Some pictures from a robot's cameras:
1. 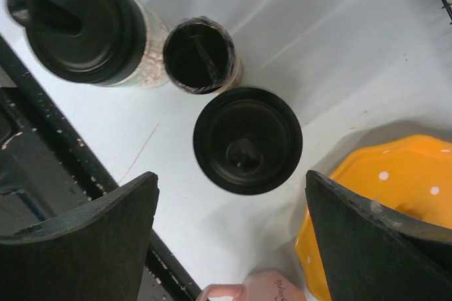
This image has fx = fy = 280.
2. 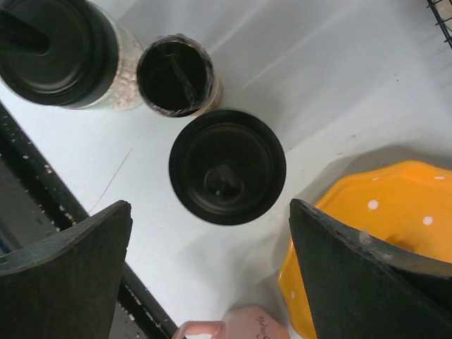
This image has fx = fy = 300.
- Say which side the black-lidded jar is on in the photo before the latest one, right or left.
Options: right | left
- left
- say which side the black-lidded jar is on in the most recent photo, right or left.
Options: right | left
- left
